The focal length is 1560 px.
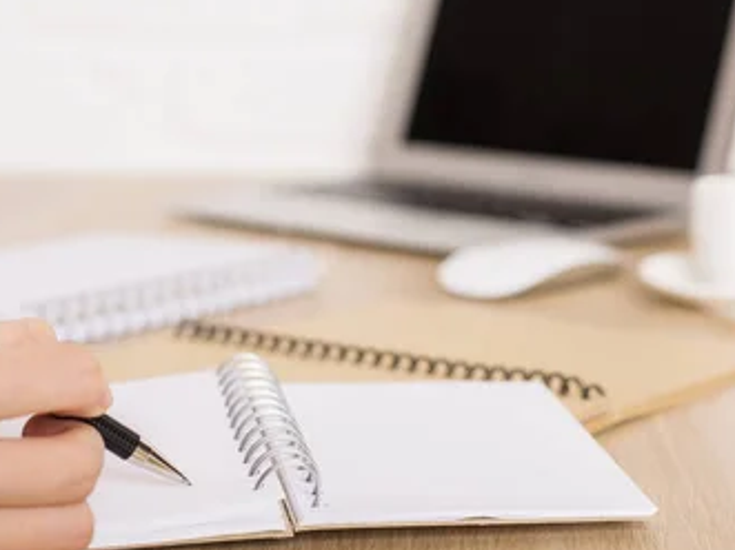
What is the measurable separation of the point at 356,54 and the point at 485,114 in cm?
18

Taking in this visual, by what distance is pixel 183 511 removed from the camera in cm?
61

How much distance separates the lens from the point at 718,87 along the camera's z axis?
4.16 ft

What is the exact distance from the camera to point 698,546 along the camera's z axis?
2.01ft

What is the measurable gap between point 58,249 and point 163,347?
0.20 meters

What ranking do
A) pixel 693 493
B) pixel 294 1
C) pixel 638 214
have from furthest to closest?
pixel 294 1 > pixel 638 214 > pixel 693 493

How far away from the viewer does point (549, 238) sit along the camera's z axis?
110 centimetres

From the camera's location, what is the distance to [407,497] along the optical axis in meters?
0.62

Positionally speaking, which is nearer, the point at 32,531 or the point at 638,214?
the point at 32,531

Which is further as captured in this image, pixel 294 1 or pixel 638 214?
pixel 294 1

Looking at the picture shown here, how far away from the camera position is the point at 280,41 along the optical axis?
1547 millimetres

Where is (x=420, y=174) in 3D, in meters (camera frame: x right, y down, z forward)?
(0.05, -0.09, 1.47)

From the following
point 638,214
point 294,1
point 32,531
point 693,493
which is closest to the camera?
point 32,531

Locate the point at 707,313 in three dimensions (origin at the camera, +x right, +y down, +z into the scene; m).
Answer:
(0.22, 0.03, 1.02)

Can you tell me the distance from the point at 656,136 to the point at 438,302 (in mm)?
373

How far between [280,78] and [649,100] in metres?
0.41

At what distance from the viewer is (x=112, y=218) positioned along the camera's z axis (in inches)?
52.8

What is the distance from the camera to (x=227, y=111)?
5.13ft

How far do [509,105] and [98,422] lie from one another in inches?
34.1

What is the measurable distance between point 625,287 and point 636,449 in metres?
0.37

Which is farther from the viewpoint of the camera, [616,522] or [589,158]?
[589,158]

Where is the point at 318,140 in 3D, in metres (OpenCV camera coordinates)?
(-0.05, -0.14, 1.58)

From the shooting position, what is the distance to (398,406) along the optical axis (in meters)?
0.74
